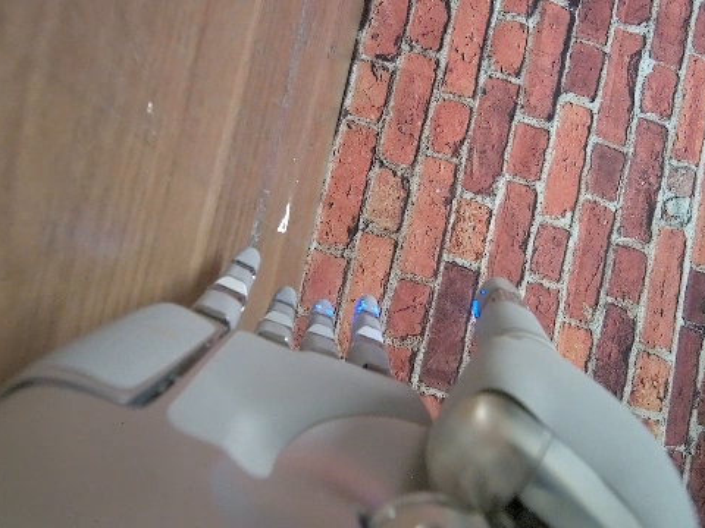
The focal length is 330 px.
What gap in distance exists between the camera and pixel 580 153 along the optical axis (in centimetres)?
54.3

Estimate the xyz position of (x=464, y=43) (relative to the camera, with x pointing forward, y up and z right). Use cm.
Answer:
(55.1, 33.8, 18.6)

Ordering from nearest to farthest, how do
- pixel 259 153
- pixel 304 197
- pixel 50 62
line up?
pixel 50 62, pixel 259 153, pixel 304 197

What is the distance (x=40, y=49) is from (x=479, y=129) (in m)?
0.560

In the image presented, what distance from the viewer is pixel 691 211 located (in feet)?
1.806

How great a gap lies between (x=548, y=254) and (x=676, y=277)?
0.735ft

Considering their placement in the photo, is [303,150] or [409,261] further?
[409,261]

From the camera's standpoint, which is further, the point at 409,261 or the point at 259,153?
the point at 409,261

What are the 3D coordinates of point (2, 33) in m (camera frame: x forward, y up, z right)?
(0.070, 0.045, -0.073)

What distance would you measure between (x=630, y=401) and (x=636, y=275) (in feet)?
0.620

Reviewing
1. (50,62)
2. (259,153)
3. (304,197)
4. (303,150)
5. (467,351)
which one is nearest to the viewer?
(50,62)

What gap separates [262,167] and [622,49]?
676 mm

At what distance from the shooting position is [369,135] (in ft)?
1.740

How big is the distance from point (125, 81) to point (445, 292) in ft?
1.557

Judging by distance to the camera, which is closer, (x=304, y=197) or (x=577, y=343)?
(x=304, y=197)

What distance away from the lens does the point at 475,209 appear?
0.526 metres

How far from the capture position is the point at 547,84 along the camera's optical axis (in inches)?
21.67

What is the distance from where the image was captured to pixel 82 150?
0.093 meters

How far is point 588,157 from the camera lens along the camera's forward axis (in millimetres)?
545

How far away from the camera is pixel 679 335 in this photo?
0.538 meters

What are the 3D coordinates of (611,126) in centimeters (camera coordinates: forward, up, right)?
(55.1, 21.2, 43.4)

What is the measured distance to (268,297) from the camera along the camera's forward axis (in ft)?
1.069

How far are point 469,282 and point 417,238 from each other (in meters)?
0.104
